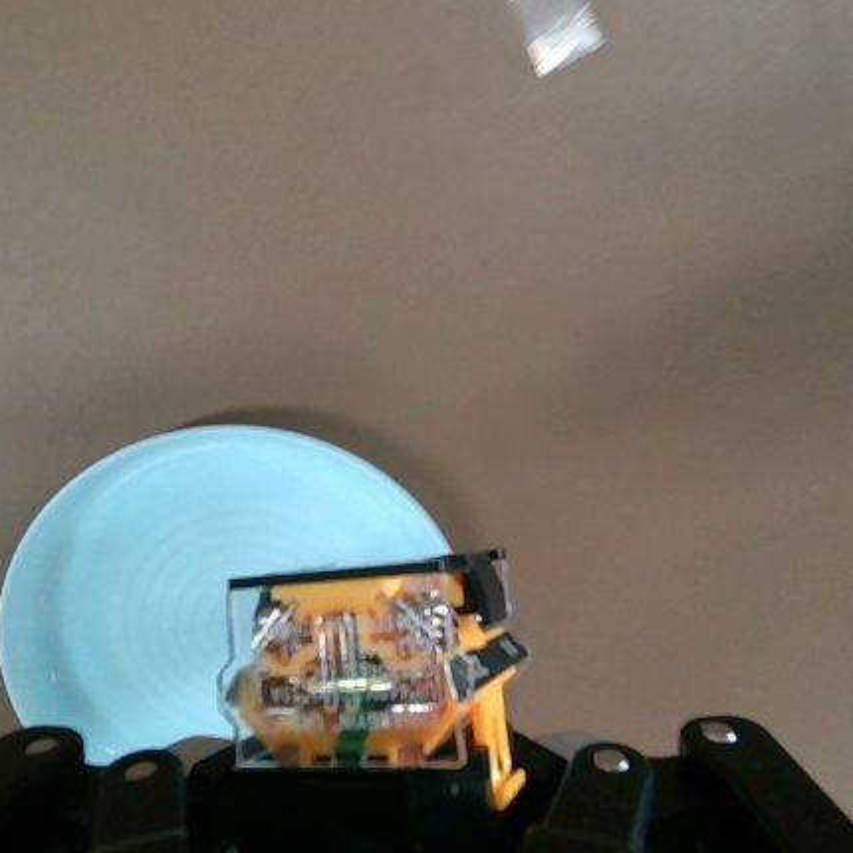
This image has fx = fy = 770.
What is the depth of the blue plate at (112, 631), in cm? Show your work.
Physical size ~ 16.9 cm
Opposite edges: (17, 717), (340, 450)
Apparent size = sqrt((340 - 17)**2 + (717 - 450)**2) = 419 px
Depth = focal length * physical size / apparent size = 770 * 16.9 / 419 = 31.1 cm
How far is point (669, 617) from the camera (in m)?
0.34
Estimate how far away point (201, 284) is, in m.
0.29
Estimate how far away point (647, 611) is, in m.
0.34
